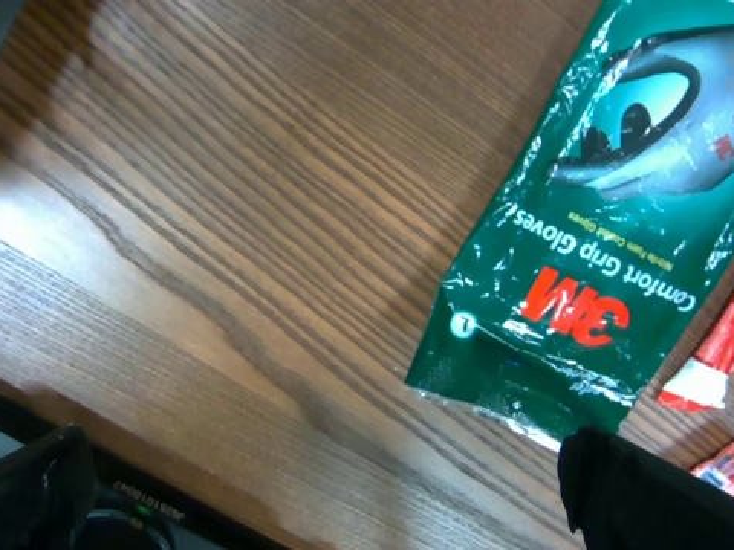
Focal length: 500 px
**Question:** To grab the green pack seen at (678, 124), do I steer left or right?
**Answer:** right

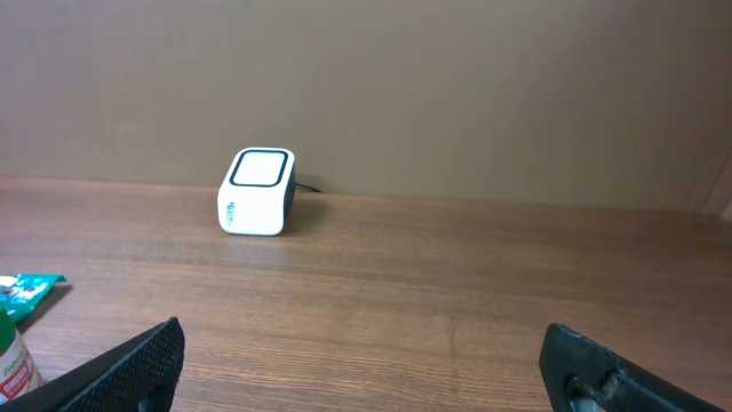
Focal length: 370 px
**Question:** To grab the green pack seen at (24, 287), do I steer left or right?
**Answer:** left

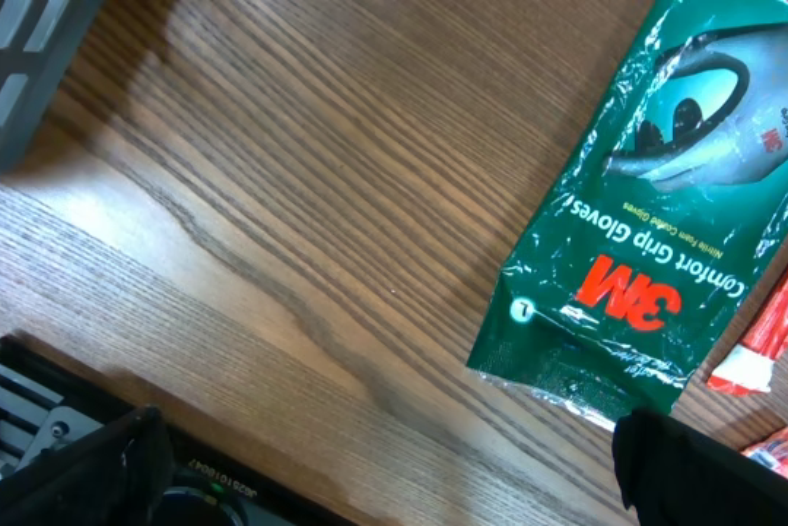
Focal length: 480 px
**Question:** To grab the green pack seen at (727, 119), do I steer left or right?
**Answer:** right

